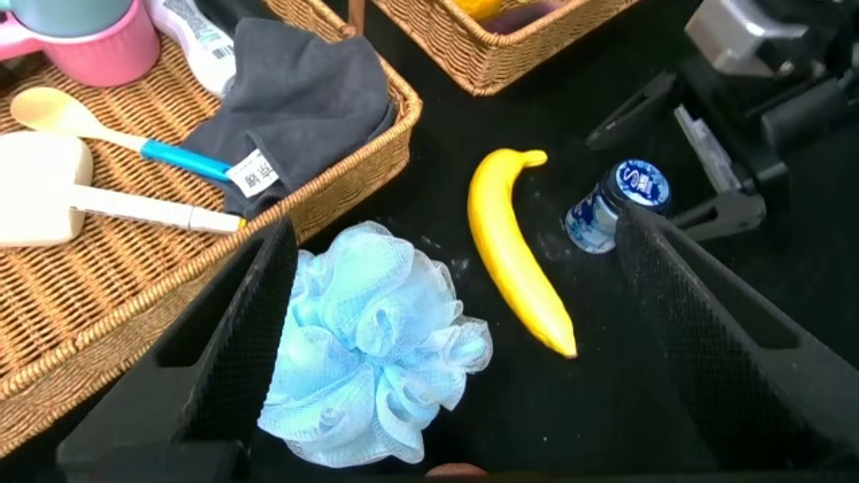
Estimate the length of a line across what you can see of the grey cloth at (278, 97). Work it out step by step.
True size ~ 16.1 cm
Endpoints: (197, 152), (366, 40)
Apparent size = sqrt((366 - 197)**2 + (152 - 40)**2) = 203 px
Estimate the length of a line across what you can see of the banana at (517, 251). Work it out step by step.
True size ~ 15.6 cm
Endpoints: (502, 149), (529, 331)
Apparent size = sqrt((529 - 502)**2 + (331 - 149)**2) = 184 px
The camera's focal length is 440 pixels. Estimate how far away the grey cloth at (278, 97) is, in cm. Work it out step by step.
Depth = focal length * true size / apparent size = 440 * 16.1 / 203 = 34.9 cm
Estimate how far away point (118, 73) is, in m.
0.351
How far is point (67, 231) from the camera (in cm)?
29.5
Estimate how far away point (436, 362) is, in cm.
23.7
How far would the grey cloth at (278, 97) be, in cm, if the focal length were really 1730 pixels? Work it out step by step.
Depth = focal length * true size / apparent size = 1730 * 16.1 / 203 = 137.2 cm
